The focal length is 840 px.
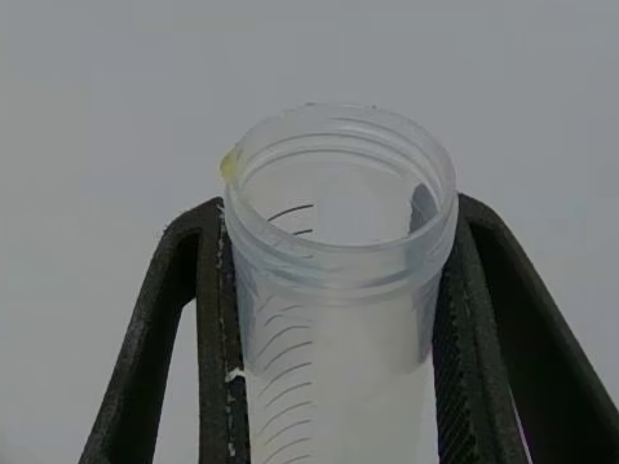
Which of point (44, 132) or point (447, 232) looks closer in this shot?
point (447, 232)

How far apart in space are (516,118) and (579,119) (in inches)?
0.90

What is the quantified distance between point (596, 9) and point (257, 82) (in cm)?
13.4

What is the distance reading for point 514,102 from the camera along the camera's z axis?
1.078 ft

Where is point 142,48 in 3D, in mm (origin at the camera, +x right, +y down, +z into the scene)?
(-73, -80, 368)

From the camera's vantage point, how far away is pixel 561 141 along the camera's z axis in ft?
1.070

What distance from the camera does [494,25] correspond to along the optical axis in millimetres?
326

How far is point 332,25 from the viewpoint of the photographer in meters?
0.343

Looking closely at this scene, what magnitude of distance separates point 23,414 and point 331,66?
0.765ft

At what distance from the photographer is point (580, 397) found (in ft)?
0.409

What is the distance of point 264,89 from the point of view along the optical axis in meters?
0.355

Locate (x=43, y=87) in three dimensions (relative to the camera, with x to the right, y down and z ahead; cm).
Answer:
(-12.3, -6.7, 38.4)

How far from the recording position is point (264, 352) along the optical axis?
0.517ft

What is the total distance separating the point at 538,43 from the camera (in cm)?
32.3

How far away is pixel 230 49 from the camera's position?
357 mm

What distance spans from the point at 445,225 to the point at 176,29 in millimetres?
242

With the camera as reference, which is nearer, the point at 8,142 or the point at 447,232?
the point at 447,232

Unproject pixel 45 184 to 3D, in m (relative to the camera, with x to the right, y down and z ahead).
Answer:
(-0.125, -0.023, 0.392)

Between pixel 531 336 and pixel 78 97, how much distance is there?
29.1 centimetres

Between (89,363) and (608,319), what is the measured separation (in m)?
0.235
